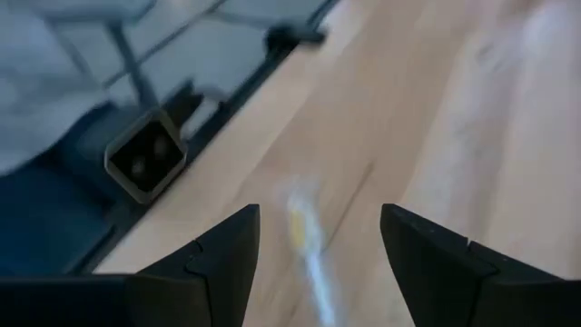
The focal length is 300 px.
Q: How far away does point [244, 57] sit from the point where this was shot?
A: 28.4 cm
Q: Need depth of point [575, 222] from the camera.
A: 15.3 cm
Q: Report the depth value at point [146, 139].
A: 16.9 cm
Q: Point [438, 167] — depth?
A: 18.2 cm
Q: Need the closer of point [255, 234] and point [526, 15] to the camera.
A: Point [255, 234]
